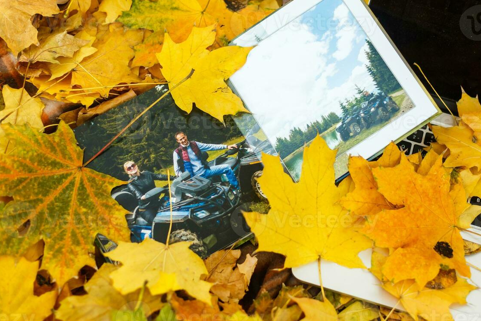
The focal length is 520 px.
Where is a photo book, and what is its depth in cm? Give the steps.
Position in the image: (285, 118)
Opposite edges: (98, 237), (392, 44)
Span in the image = sqrt((392 - 98)^2 + (237 - 44)^2) = 352 px
Real span ≈ 35.5 cm
Distance from the camera = focal length * real span / span in the image = 520 * 35.5 / 352 = 52.4 cm
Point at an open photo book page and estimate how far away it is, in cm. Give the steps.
Position in the image: (328, 79)
Opposite edges: (252, 27), (410, 132)
Span in the image = sqrt((410 - 252)^2 + (132 - 27)^2) = 190 px
Real span ≈ 19.4 cm
Distance from the camera = focal length * real span / span in the image = 520 * 19.4 / 190 = 53.1 cm
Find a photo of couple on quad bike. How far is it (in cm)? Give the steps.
Position in the image: (190, 169)
Opposite edges: (76, 127), (264, 209)
Span in the image = sqrt((264 - 76)^2 + (209 - 127)^2) = 205 px
Real span ≈ 20.3 cm
Distance from the camera = focal length * real span / span in the image = 520 * 20.3 / 205 = 51.5 cm
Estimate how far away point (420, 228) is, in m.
0.483
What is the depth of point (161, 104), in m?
0.527
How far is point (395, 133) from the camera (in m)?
0.518
